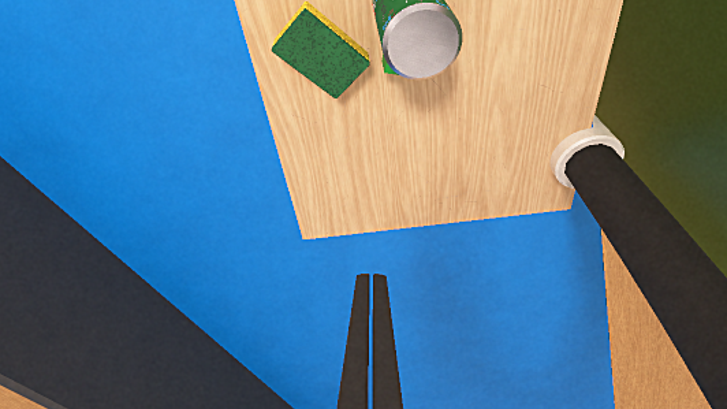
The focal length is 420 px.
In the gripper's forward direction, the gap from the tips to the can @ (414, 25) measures 0.252 meters.
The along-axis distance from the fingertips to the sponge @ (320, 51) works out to 0.341 meters.
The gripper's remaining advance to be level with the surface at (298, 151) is 0.376 meters.
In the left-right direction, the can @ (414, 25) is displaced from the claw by 0.032 meters right.
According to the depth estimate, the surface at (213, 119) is 0.515 meters from the camera.
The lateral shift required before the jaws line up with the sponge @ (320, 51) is 0.055 meters left.
